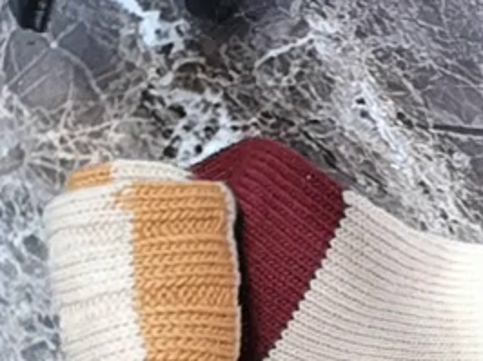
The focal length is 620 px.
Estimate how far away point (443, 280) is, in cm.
11.8
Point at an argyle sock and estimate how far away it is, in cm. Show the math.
Position in the image: (142, 247)
Opposite edges: (69, 357), (238, 351)
Apparent size = √((238 - 69)² + (357 - 351)²) = 169 px
Actual size ≈ 2.6 cm
Distance from the camera = focal length · actual size / apparent size = 620 · 2.6 / 169 = 9.5 cm
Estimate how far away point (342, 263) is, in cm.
11.2
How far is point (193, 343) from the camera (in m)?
0.087
